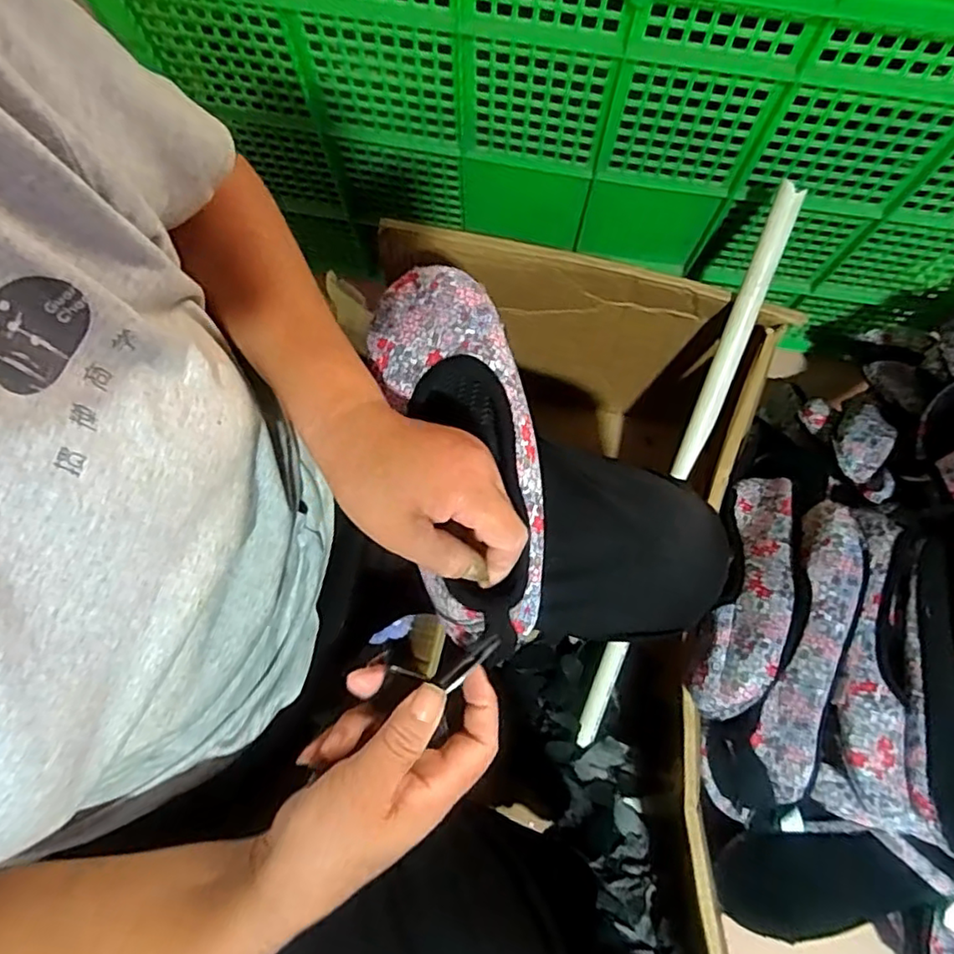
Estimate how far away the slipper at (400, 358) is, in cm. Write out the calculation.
Opposite edges: (425, 266), (518, 646)
True size across the view: about 24.7 cm
Size in the image = sqrt((518 - 425)^2 + (646 - 266)^2) = 391 px
Focal length: about 620 px
Depth = focal length * true size / size in the image = 620 * 24.7 / 391 = 39.2 cm
